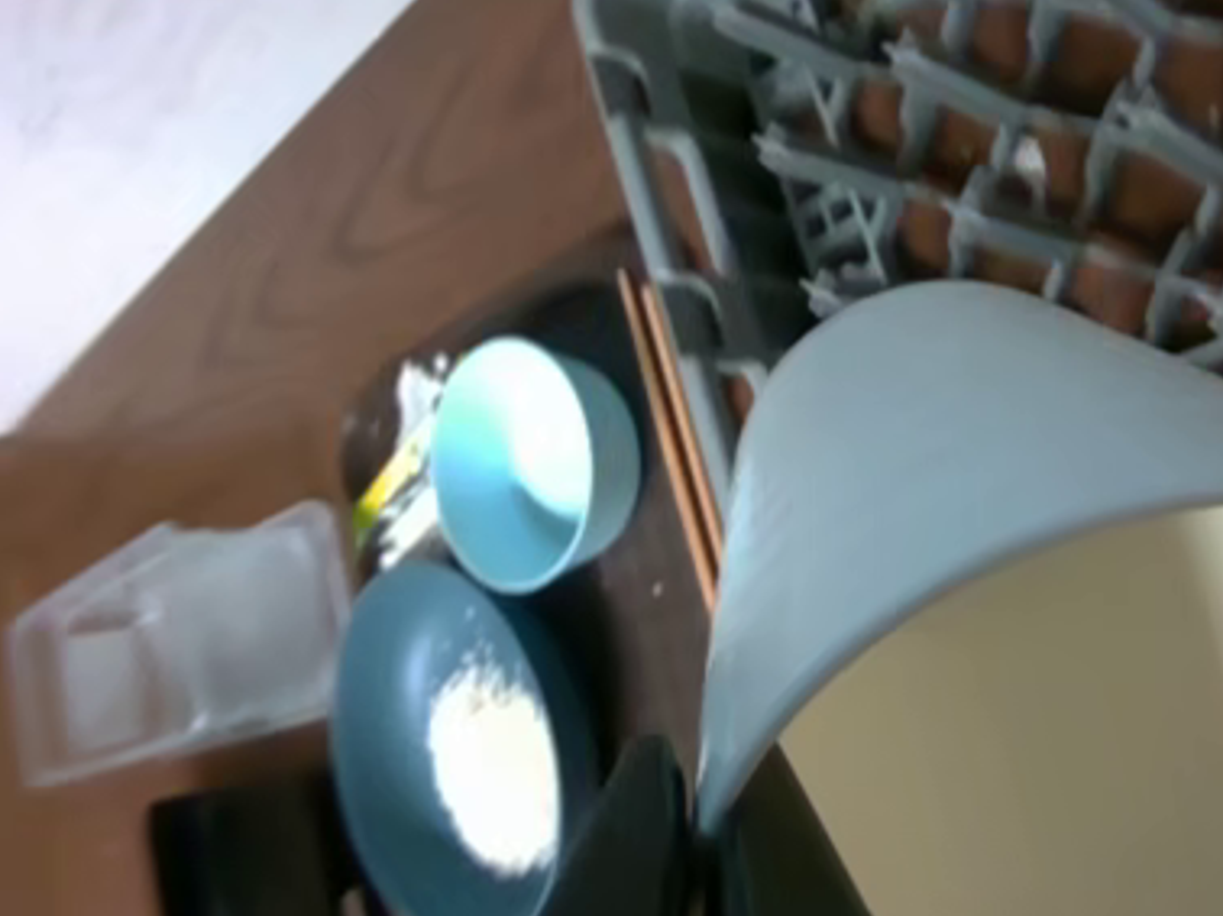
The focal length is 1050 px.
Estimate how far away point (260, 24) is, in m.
0.622
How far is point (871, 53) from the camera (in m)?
0.411
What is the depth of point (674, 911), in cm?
7.0
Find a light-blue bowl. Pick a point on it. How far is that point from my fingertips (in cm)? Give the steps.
Where the fingertips would meet: pixel (677, 818), depth ≈ 9.5 cm
Light-blue bowl: pixel (535, 438), depth ≈ 54.8 cm
Forward = object depth − fingertip depth = 54.8 − 9.5 = 45.3 cm
Right of the fingertips ≈ -7.5 cm
Down from the fingertips ≈ -3.2 cm
Straight-line distance = √(forward² + right² + down²) = √(45.3² + (-7.5)² + (-3.2)²) = 46.0 cm
